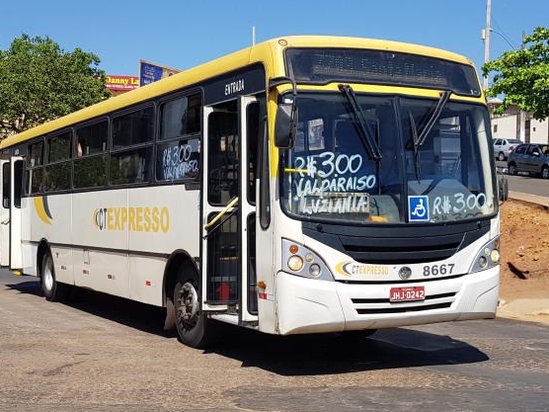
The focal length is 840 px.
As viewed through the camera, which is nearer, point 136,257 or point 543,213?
point 136,257

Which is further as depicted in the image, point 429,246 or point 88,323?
point 88,323

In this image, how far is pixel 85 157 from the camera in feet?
43.6

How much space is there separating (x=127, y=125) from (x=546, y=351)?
20.2 ft

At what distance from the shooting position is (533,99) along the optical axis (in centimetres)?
4428

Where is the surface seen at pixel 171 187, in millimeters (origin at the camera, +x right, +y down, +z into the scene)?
(-1249, -227, 10176)

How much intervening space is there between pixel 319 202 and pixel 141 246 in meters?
3.83

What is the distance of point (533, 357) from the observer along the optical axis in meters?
9.24

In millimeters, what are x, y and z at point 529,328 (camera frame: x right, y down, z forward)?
(3666, 1759, 12086)

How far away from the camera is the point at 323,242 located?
7.79 m

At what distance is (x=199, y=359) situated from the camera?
358 inches

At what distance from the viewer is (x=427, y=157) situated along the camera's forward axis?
27.2 ft

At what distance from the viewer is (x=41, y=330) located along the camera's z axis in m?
11.4

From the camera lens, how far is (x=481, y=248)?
27.9 ft

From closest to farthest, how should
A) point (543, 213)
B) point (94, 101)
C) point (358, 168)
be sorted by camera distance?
point (358, 168), point (543, 213), point (94, 101)

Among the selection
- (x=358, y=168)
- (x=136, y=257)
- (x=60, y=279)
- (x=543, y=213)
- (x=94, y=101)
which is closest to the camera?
(x=358, y=168)

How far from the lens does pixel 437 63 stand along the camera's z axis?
880 cm

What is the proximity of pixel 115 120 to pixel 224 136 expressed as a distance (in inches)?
135

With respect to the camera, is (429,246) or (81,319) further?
(81,319)

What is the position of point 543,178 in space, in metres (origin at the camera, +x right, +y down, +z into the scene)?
(13.43, -1.38, 42.02)

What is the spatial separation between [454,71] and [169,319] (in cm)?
447

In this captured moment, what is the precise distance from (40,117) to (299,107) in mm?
39149

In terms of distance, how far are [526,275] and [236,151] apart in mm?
10693
